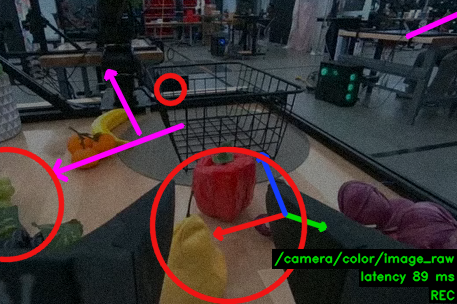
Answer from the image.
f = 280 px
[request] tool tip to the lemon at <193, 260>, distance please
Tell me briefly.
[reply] Measured from the fingertips, the lemon at <193, 260> is 0.126 m away.
